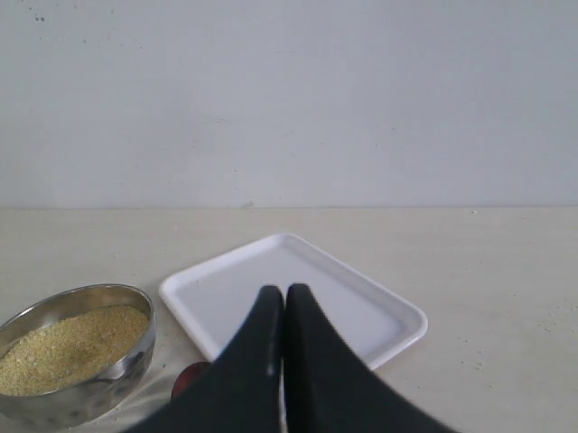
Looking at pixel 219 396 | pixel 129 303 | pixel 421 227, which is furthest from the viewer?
pixel 421 227

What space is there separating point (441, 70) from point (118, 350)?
0.499 m

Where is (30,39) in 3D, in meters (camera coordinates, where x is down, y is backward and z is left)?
(-0.237, -0.669, 0.382)

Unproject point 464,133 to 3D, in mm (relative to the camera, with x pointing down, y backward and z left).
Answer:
(-90, -619, -245)

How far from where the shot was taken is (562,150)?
0.607 m

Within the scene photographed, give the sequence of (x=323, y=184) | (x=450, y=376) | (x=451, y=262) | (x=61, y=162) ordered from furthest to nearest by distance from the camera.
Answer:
1. (x=61, y=162)
2. (x=323, y=184)
3. (x=451, y=262)
4. (x=450, y=376)

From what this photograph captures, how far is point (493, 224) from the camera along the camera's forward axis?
2.008 ft

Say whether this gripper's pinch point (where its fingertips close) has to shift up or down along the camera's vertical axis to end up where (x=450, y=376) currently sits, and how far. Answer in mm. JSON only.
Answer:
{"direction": "down", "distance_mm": 119}

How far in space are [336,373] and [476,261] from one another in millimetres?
508

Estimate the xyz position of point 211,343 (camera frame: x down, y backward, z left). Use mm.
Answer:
(142, -436, 73)

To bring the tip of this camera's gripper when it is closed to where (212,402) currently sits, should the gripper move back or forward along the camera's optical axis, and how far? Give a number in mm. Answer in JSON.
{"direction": "back", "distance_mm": 54}

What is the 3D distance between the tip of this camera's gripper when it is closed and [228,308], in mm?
383

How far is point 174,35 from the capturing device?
630 millimetres

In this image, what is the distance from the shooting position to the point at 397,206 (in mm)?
685

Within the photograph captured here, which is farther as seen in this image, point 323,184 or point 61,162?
point 61,162

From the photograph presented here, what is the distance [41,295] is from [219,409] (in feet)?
1.875

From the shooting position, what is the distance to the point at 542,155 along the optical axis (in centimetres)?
61.4

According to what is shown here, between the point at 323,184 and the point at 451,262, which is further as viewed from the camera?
the point at 323,184

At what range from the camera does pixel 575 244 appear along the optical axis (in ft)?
1.792

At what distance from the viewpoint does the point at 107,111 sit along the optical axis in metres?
0.702

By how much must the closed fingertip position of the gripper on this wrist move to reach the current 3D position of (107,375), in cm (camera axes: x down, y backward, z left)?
(10.1, -21.6, 13.3)

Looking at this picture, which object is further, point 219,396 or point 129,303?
point 129,303

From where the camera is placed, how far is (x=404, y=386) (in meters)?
0.372

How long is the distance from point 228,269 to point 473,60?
410 millimetres

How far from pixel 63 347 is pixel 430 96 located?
519mm

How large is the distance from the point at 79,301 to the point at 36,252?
271 millimetres

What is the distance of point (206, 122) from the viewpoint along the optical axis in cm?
68.2
